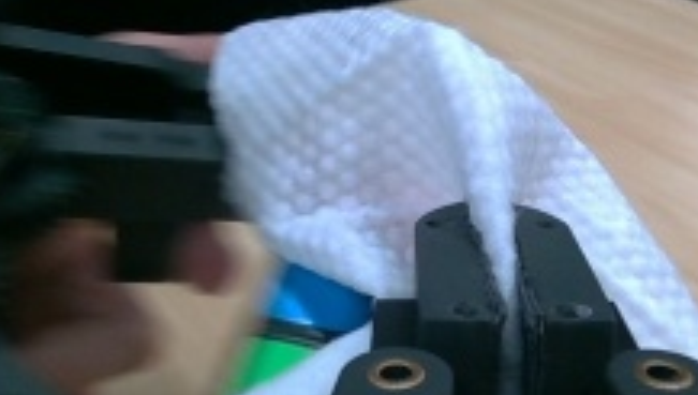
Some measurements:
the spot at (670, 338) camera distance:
0.092 m
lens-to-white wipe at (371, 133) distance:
0.122 m
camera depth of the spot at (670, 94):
0.414 m
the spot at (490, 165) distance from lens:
0.096 m
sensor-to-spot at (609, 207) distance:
0.115 m
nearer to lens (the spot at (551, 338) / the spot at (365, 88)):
the spot at (551, 338)
